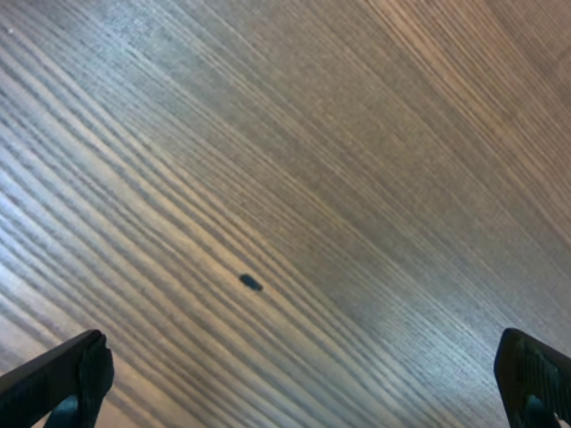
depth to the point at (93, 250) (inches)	7.2
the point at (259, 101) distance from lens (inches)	7.3
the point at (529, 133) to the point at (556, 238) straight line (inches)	2.6
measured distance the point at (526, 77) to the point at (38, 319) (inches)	11.0
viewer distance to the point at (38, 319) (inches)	7.3
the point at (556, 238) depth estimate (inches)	8.7
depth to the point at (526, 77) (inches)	8.1
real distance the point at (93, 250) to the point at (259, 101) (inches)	4.1
